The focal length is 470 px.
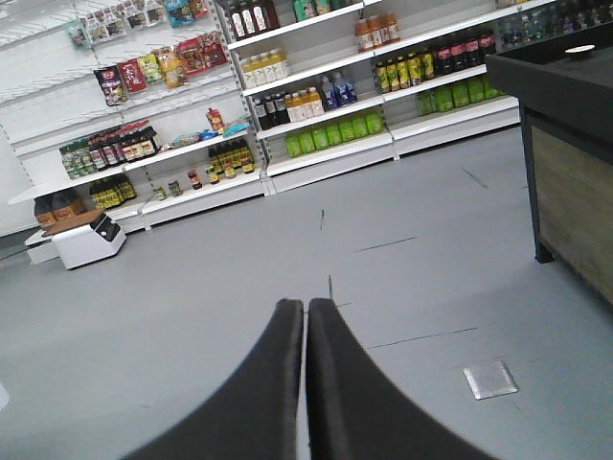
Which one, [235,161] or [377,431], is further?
[235,161]

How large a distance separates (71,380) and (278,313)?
2.123 m

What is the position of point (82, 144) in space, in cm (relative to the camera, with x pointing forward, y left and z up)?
(344.9, 159.0, 53.0)

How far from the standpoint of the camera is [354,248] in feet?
7.316

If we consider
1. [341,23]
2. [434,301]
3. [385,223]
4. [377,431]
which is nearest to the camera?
[377,431]

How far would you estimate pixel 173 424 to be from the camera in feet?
4.945

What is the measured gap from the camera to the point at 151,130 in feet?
11.207

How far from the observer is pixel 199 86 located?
3.430 m

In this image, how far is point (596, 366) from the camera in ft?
4.073

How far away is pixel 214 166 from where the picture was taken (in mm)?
3403

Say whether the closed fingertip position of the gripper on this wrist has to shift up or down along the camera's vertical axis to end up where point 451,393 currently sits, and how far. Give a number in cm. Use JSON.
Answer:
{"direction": "down", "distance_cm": 44.9}

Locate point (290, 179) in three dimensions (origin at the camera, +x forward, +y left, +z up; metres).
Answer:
(3.292, 0.088, 0.263)

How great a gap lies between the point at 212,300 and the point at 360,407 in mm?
2170

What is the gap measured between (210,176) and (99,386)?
1.829 meters

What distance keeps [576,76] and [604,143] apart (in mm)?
185

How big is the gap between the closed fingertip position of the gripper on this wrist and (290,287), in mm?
1971

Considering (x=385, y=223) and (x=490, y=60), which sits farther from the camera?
(x=385, y=223)

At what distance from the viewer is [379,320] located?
167.4cm

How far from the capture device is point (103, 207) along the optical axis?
3593 millimetres

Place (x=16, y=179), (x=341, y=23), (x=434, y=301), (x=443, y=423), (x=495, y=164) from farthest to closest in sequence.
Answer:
1. (x=16, y=179)
2. (x=341, y=23)
3. (x=495, y=164)
4. (x=434, y=301)
5. (x=443, y=423)

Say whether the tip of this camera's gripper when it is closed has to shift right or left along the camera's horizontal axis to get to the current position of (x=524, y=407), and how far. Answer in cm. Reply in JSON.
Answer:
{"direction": "right", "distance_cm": 55.3}

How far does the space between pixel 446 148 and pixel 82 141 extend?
8.434 feet

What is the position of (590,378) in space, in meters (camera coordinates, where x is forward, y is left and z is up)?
(1.216, -0.733, -0.409)

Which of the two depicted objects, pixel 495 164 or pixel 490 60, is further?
pixel 495 164

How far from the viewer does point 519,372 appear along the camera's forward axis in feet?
4.259

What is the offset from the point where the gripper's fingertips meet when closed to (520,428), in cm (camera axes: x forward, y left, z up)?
(102.5, -52.1, -47.7)

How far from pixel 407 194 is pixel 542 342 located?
135.6cm
